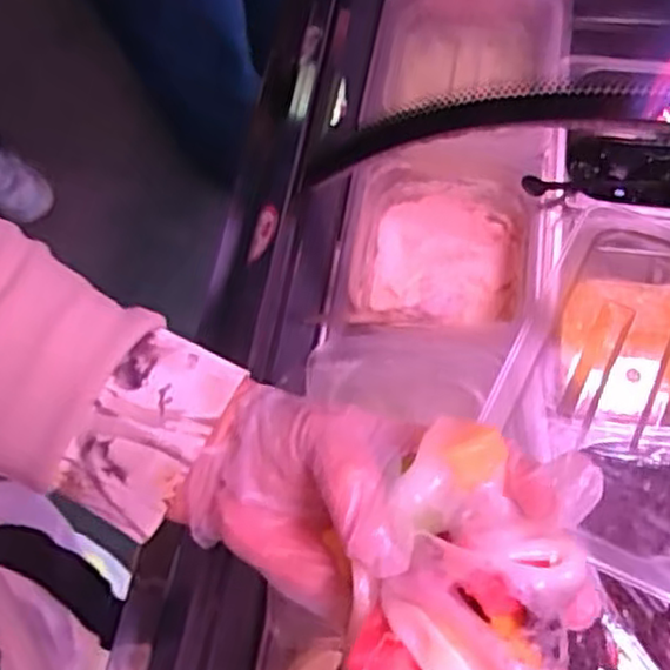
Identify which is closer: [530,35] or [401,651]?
[401,651]

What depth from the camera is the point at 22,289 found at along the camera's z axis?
0.408 metres

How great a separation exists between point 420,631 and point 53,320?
21.7cm

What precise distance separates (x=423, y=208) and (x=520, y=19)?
7.71 inches

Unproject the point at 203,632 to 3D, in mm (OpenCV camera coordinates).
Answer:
(-76, 179, 560)

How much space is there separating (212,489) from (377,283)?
0.353 metres

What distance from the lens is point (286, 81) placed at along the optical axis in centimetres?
126.8

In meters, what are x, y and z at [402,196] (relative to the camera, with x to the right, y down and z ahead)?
(0.059, -0.118, 0.699)

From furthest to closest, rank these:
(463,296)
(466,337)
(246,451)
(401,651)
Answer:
(463,296) → (466,337) → (246,451) → (401,651)

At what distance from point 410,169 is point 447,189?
0.121 feet

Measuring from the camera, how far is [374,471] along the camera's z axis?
0.321 m

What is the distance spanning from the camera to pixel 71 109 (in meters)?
1.772

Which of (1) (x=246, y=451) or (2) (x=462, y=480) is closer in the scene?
(2) (x=462, y=480)

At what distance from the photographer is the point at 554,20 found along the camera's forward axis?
2.339 ft

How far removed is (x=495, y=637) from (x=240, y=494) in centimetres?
12.1

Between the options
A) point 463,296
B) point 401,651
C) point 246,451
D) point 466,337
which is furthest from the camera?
point 463,296

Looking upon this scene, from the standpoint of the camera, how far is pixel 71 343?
403mm

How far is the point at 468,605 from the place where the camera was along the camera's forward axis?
295 mm

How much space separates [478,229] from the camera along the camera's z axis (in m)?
0.719

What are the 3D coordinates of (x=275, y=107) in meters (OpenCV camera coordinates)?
(-0.089, -0.359, 1.311)

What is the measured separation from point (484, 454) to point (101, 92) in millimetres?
1600

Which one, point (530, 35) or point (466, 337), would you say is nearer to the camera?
point (466, 337)

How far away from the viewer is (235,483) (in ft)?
1.193
